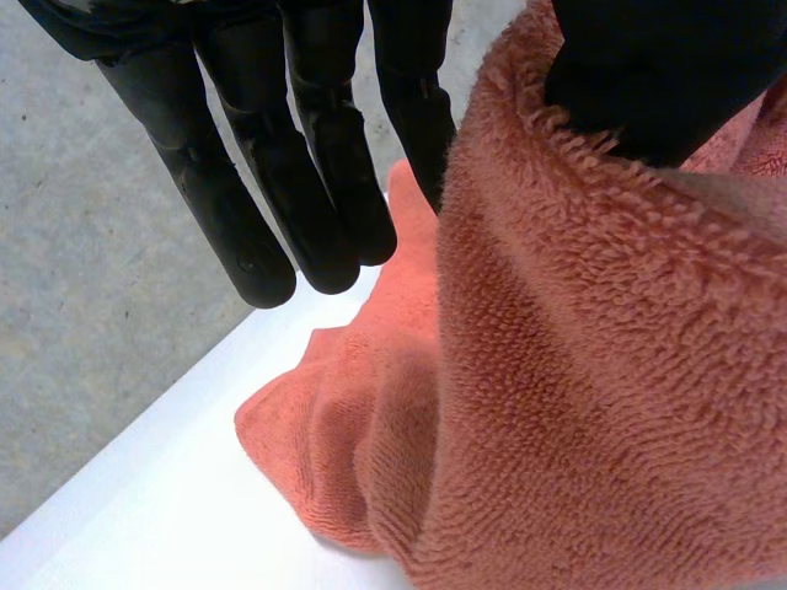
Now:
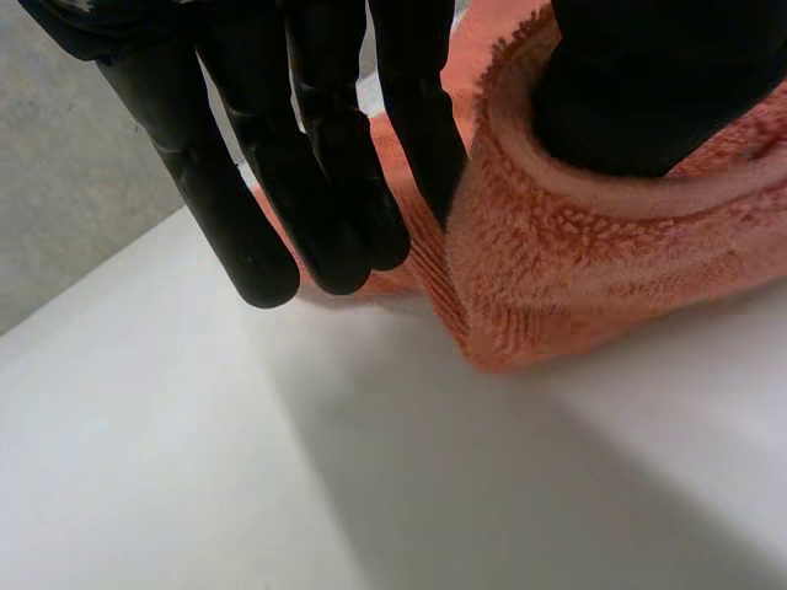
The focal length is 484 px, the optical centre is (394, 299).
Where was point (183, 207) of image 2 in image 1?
[178, 381]
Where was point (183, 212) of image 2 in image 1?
[179, 389]
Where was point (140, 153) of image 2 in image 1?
[132, 336]
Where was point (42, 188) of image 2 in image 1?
[33, 389]
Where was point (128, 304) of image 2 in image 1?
[129, 520]
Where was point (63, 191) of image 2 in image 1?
[54, 387]
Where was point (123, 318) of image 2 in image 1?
[125, 543]
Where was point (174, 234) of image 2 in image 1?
[171, 420]
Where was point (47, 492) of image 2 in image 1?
out of view
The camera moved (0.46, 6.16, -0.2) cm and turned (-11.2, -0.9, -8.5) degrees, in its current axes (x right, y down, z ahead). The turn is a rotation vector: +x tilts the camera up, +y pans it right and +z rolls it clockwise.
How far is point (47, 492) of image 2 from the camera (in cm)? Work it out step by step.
Match in image 1: out of view, so can't triangulate
Estimated depth ~ 24.1 cm
